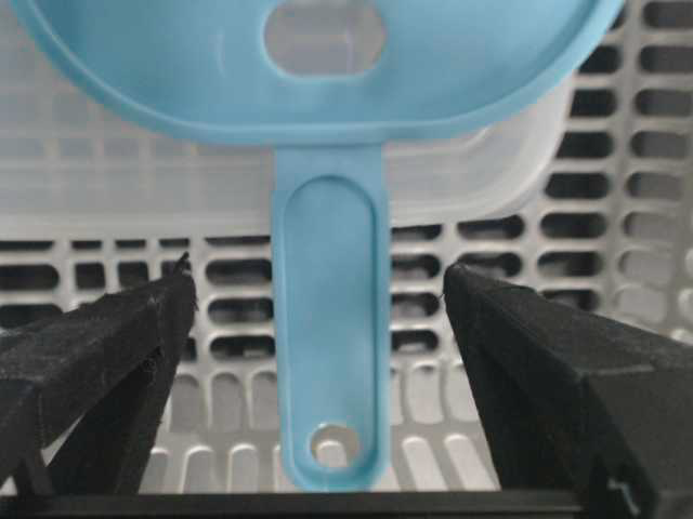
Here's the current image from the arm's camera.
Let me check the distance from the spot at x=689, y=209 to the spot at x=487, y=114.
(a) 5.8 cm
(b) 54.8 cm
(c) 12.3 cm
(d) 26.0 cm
(c) 12.3 cm
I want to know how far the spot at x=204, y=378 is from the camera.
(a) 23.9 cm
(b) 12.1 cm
(a) 23.9 cm
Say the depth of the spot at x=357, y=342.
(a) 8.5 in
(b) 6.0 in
(b) 6.0 in
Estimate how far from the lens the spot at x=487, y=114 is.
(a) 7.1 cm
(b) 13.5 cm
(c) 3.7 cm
(b) 13.5 cm
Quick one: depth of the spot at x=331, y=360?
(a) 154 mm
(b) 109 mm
(a) 154 mm
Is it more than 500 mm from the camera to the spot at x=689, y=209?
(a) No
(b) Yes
(a) No
